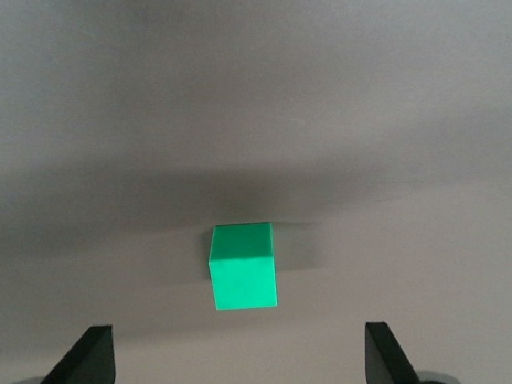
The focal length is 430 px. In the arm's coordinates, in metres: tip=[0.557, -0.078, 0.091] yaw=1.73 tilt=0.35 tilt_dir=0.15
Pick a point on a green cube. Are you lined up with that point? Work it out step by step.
Green cube: pixel (242, 263)
Where the gripper would land: (248, 199)
Gap right in the picture ≈ -0.003 m
Gap up in the picture ≈ -0.019 m
Picture right, in the arm's axes = (cos(yaw), sin(yaw)) = (cos(1.73), sin(1.73)) = (-0.159, 0.987)
Picture up, in the arm's axes = (-sin(yaw), cos(yaw)) = (-0.987, -0.159)
Move = gap right × picture right + gap up × picture up = -0.003 × (-0.159, 0.987) + (-0.019) × (-0.987, -0.159) = (0.019, 0.000) m
Goal = tip + move = (0.557, -0.078) + (0.019, 0.000) = (0.576, -0.078) m
Distance to move = √(0.019² + 0.000²) = 0.019 m
Lined up (within 0.02 m)? 0.019 < 0.02, so yes
